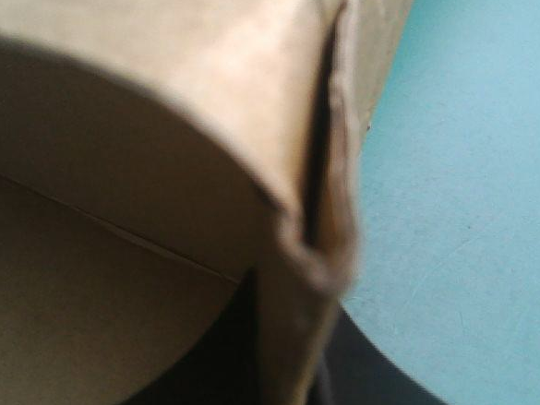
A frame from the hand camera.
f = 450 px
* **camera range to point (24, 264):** 22cm
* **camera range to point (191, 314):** 22cm
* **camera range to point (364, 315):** 23cm
